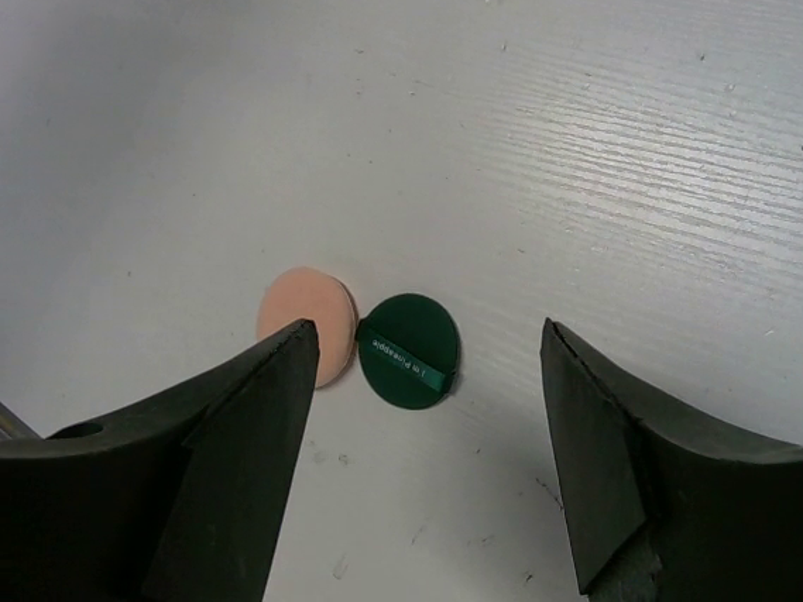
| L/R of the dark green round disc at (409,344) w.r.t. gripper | left |
